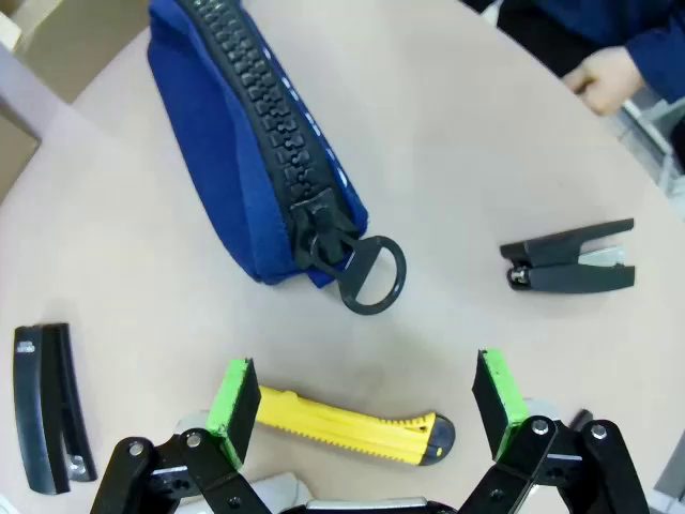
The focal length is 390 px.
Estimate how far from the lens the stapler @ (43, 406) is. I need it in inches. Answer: ~7.1 inches
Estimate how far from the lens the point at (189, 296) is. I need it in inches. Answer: ~9.3 inches
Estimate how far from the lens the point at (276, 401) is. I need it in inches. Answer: ~8.9 inches
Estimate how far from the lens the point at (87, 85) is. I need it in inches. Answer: ~9.4 inches
